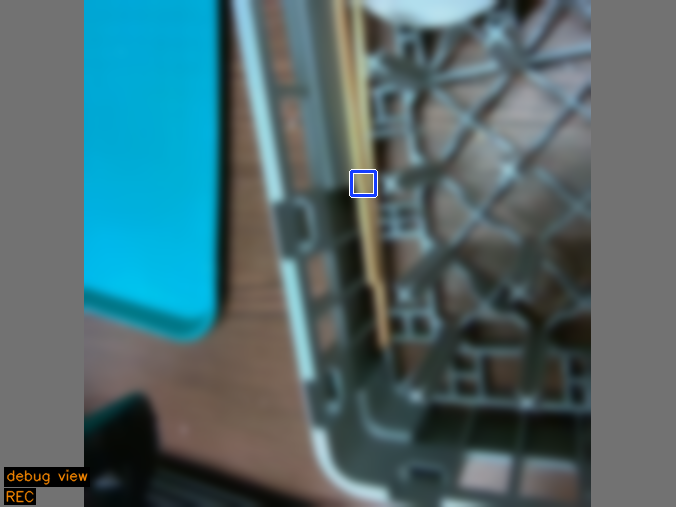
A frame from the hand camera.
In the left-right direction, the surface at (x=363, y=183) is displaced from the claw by 0.7 centimetres left.
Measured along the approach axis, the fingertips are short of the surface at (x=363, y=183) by 20.4 centimetres.
